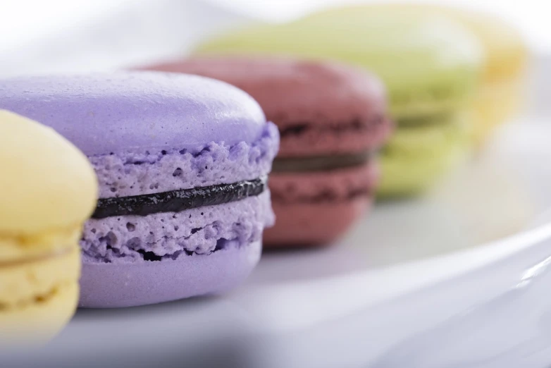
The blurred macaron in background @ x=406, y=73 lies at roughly 221 millimetres from the camera.
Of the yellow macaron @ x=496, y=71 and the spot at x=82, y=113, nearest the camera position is the spot at x=82, y=113.
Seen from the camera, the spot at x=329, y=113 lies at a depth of 194 millimetres.
